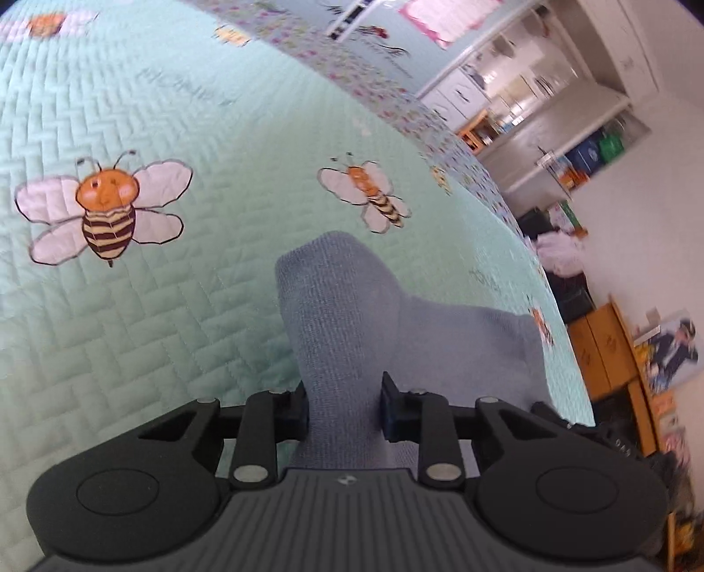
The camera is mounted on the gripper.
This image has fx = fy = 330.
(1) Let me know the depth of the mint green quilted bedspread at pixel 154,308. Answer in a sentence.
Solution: The distance from the camera to the mint green quilted bedspread at pixel 154,308 is 17.4 centimetres.
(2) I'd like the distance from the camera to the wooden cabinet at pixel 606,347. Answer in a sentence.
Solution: From the lens, the wooden cabinet at pixel 606,347 is about 116.6 centimetres away.
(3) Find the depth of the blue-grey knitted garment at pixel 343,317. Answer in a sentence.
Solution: The camera sees the blue-grey knitted garment at pixel 343,317 at a depth of 14.0 centimetres.
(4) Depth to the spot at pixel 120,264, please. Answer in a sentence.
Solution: The depth at the spot at pixel 120,264 is 17.0 centimetres.
